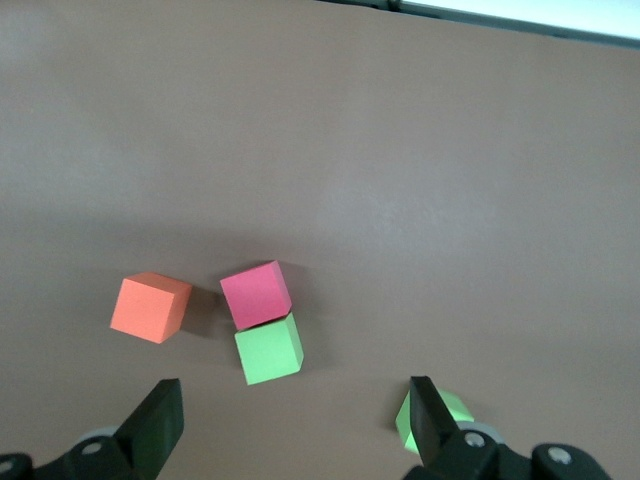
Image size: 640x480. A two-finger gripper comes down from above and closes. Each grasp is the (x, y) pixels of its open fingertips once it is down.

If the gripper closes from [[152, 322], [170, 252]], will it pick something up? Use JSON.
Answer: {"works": false, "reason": "finger_hits_object"}

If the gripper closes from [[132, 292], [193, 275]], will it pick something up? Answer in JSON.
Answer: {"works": false, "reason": "finger_hits_object"}

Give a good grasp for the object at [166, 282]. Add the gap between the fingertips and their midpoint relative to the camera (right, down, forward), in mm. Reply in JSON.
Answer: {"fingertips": [[137, 271], [171, 339]], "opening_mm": 90, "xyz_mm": [-198, 75, 453]}

